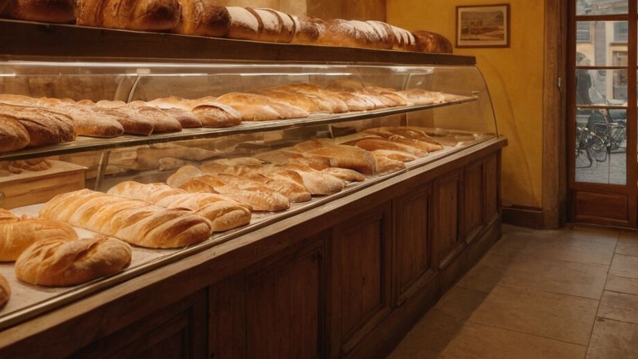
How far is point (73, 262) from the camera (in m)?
1.616
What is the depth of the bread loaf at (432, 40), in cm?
487.1
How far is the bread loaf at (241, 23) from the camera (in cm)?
265.0
